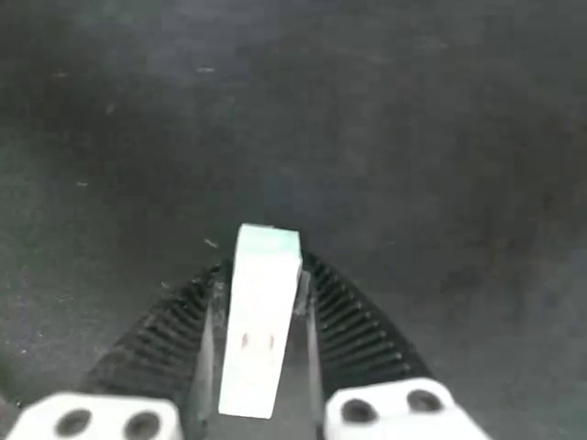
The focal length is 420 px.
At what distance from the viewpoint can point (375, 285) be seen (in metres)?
0.13

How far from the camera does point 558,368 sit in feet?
0.48

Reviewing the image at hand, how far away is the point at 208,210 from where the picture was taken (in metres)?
0.12

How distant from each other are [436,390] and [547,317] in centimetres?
8.2

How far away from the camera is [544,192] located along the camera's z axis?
116mm

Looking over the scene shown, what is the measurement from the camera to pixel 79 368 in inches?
6.22

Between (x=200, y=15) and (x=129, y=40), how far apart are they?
1.9 centimetres

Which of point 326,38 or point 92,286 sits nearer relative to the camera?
point 326,38

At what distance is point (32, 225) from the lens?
12.8 centimetres

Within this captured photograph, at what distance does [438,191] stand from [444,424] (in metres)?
0.06

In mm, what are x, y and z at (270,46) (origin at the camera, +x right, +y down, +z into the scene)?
(-4, -41, 101)

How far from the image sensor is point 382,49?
0.329ft

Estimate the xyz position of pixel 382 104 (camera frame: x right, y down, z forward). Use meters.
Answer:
(0.024, -0.028, 0.106)

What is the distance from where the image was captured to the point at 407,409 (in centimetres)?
7.4

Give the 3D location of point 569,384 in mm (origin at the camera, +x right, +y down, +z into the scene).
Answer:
(101, 61, 150)

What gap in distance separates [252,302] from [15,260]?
0.08 meters

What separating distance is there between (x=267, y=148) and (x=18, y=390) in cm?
14.2

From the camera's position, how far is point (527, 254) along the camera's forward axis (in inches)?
4.96

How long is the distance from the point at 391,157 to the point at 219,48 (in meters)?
0.05
